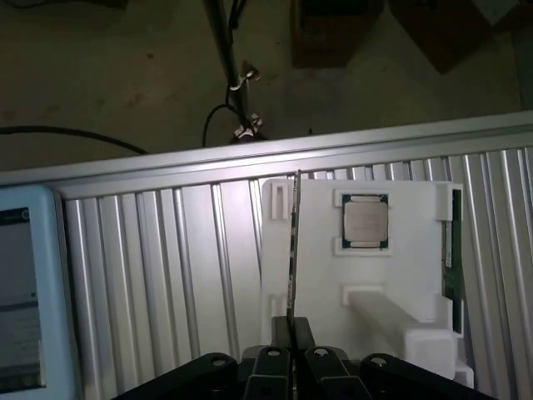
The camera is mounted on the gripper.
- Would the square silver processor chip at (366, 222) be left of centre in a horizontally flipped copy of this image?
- Yes
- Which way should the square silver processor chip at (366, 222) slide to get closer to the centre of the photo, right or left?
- Left
